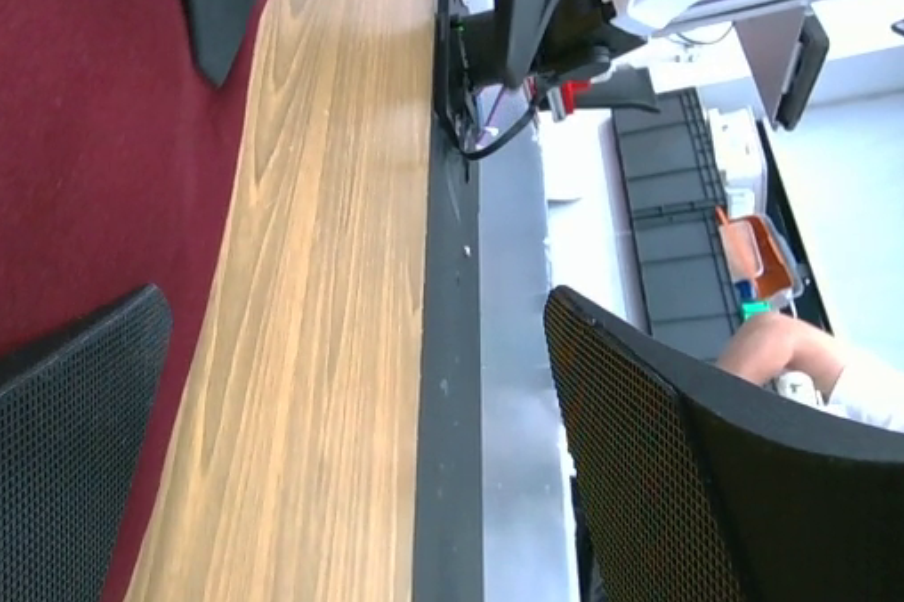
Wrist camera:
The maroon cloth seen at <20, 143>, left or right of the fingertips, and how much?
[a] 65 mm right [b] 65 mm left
b
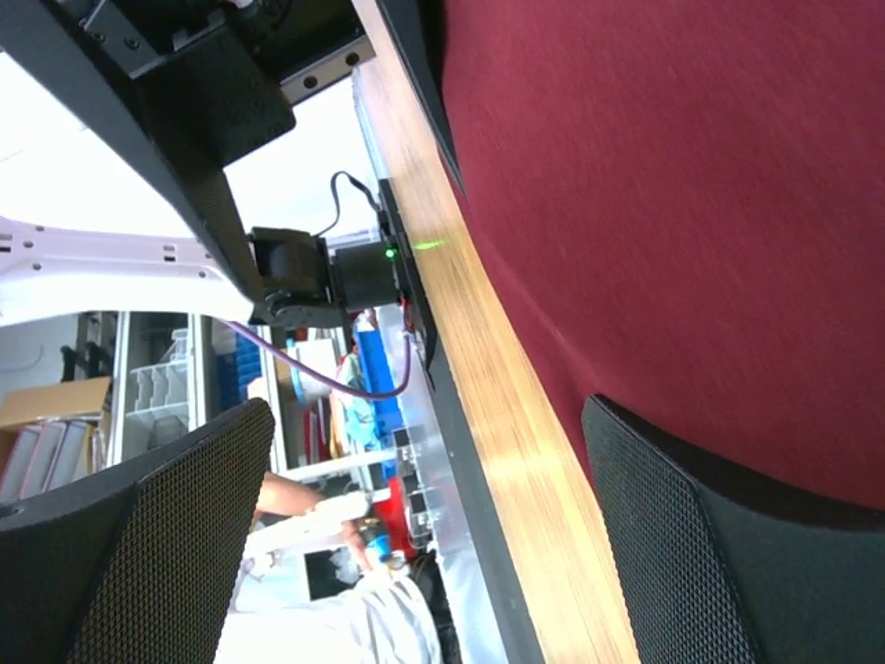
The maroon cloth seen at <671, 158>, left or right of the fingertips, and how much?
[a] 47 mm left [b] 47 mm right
b
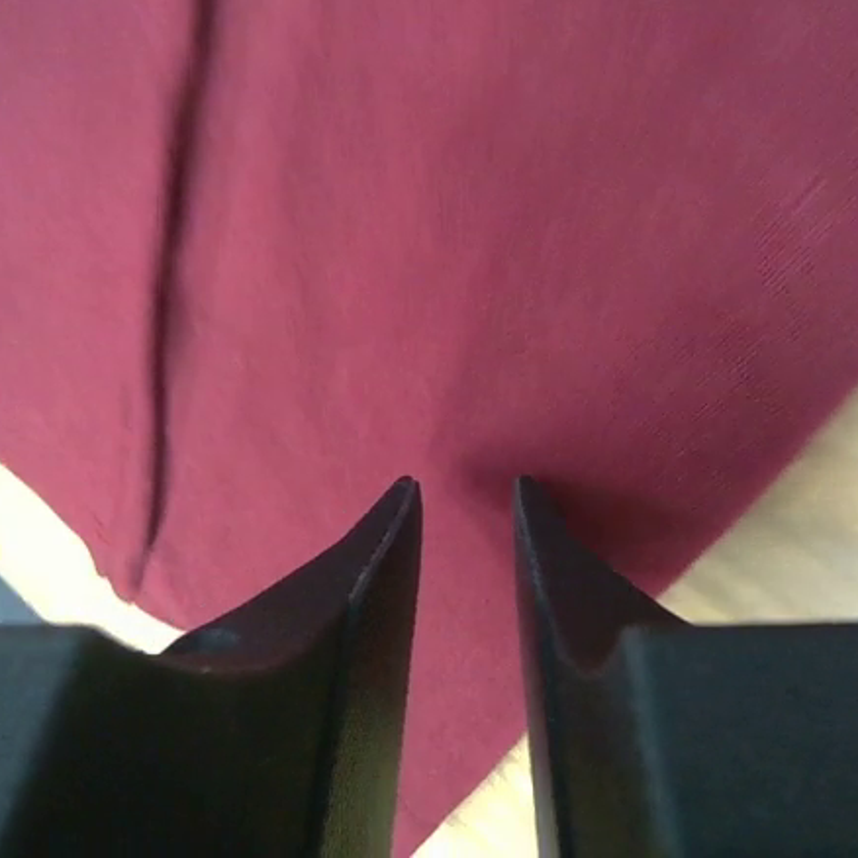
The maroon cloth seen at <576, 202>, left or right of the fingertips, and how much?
19 mm right.
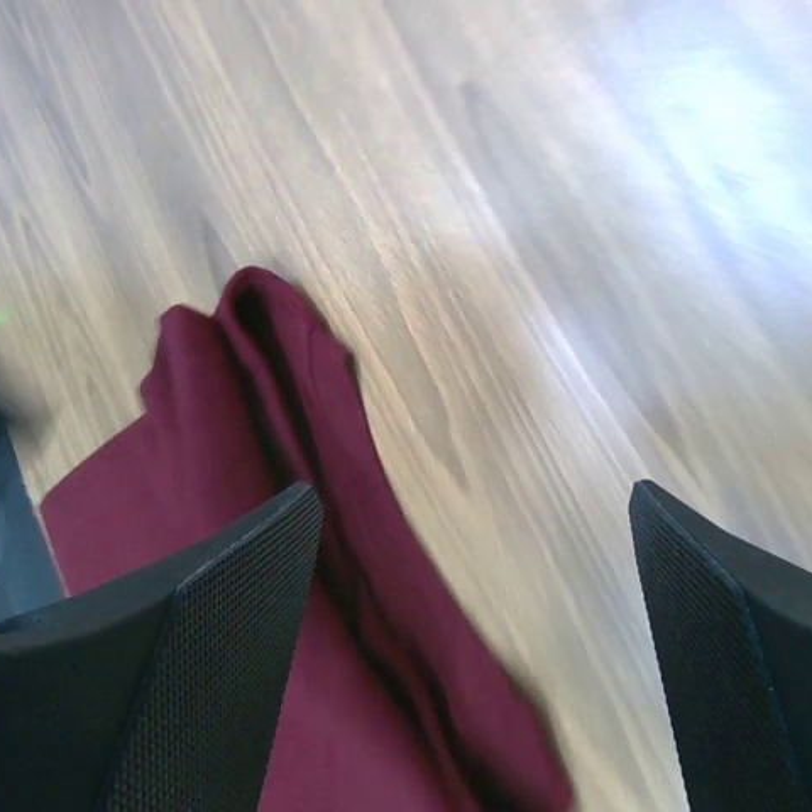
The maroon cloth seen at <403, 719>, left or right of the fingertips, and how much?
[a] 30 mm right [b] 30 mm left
b
